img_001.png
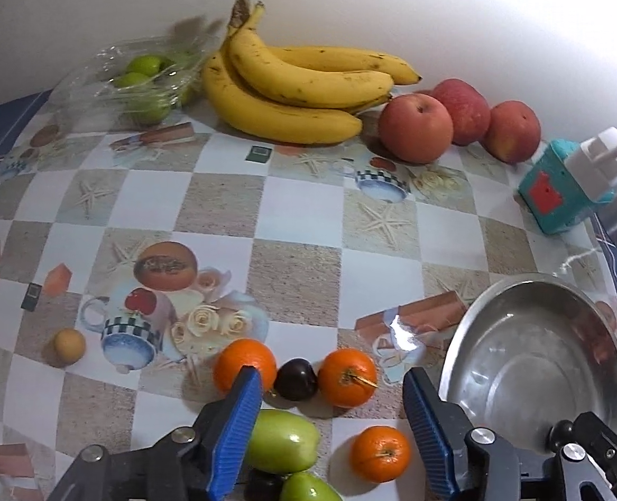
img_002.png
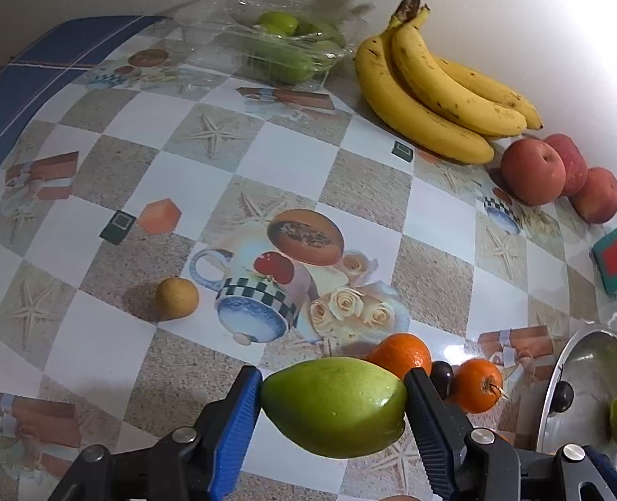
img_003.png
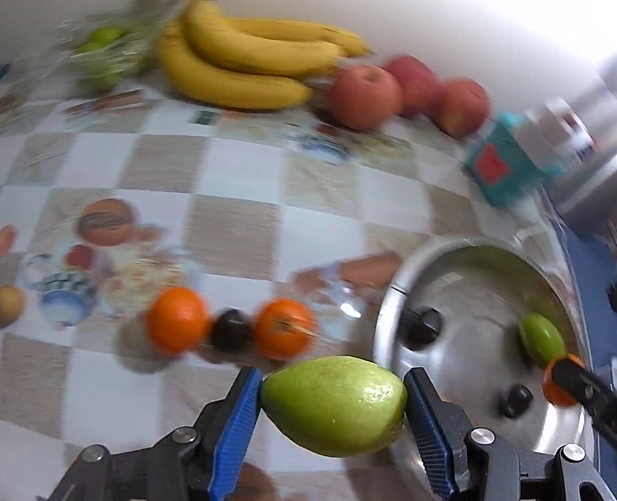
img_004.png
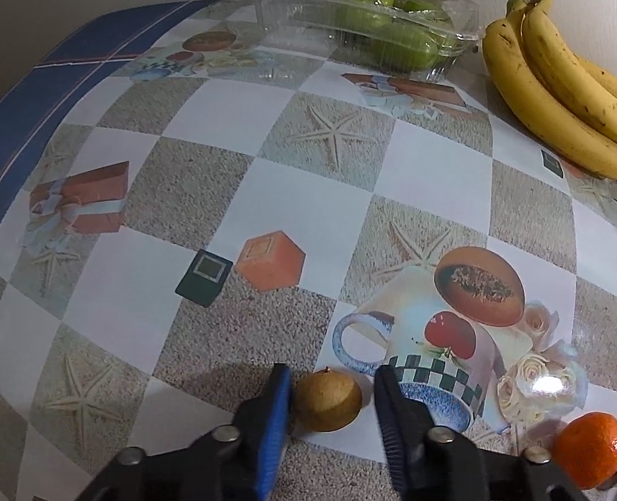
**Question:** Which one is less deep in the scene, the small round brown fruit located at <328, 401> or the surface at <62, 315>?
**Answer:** The small round brown fruit located at <328, 401>

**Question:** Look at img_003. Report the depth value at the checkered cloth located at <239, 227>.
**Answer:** About 234 mm

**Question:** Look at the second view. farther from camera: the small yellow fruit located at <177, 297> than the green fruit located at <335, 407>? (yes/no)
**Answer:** Yes

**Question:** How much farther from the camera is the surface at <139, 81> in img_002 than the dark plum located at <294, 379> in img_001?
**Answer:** 93 mm

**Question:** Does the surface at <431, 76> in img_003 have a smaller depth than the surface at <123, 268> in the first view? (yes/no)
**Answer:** No

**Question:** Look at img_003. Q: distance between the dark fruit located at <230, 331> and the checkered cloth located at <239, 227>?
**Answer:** About 83 mm

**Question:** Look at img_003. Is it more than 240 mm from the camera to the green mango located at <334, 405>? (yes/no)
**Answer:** No

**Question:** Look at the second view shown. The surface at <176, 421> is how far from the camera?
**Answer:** About 157 mm

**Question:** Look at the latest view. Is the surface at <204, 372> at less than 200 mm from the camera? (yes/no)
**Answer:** Yes

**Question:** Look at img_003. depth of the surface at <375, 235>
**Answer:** About 261 mm

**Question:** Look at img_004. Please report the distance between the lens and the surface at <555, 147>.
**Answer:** About 195 mm

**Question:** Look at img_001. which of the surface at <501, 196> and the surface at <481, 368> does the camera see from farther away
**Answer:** The surface at <501, 196>

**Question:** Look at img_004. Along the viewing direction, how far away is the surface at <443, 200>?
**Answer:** About 168 mm

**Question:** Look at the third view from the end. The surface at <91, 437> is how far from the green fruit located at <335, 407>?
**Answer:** About 160 mm

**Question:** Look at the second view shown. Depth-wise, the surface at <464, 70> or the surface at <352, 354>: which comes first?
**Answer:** The surface at <352, 354>

